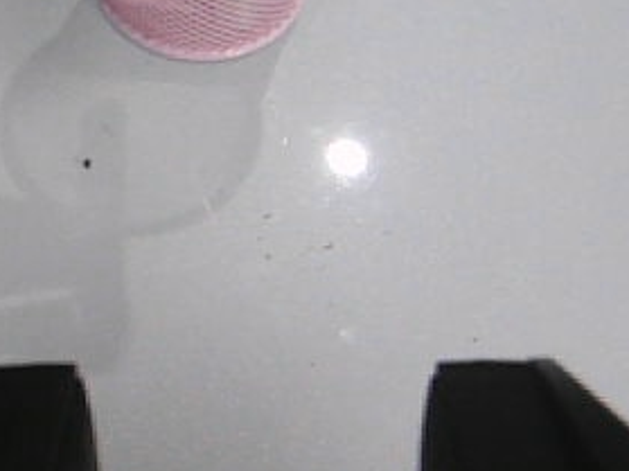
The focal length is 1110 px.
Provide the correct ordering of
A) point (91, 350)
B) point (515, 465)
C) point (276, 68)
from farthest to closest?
point (276, 68) → point (91, 350) → point (515, 465)

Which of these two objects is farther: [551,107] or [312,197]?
[551,107]

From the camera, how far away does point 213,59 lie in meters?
0.41

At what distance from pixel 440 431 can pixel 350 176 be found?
0.29 meters

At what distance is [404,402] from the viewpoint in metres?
0.36

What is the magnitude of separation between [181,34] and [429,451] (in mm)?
304

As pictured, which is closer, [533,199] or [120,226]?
[120,226]

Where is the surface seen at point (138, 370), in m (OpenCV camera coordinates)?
(-0.055, 0.042, 0.349)

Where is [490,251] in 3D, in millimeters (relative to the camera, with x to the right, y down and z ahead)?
(60, 5, 387)

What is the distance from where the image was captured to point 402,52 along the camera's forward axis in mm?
422

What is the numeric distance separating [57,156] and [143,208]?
3.6 centimetres

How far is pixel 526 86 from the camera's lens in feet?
1.39

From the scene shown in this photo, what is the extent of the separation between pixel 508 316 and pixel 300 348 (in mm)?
71

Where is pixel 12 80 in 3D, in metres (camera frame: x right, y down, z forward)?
(-0.109, -0.056, 0.393)

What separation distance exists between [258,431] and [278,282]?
5.1 centimetres

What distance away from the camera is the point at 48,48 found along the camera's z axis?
15.78 inches

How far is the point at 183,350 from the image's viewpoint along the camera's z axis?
35.5 cm

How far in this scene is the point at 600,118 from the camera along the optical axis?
0.42 metres

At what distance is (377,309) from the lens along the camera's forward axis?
371 mm

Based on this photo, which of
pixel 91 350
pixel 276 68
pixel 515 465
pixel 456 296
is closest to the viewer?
pixel 515 465

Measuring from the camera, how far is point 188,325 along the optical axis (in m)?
0.36

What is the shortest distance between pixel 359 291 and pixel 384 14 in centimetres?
12.0

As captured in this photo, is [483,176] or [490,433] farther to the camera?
[483,176]
